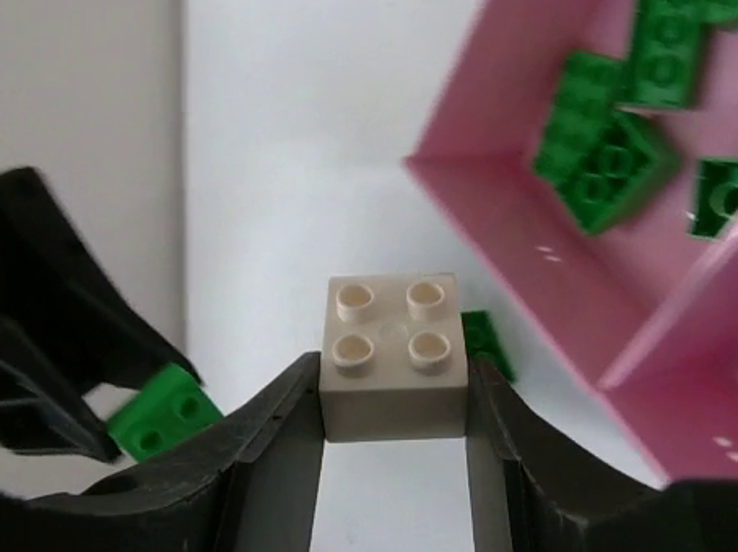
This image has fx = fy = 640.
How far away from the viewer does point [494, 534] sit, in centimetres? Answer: 8.4cm
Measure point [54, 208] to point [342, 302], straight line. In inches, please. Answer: 7.3in
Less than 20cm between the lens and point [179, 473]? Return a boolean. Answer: true
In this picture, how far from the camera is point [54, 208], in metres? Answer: 0.276m
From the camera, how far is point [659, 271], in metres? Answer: 0.275m
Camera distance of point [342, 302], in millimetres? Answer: 143mm
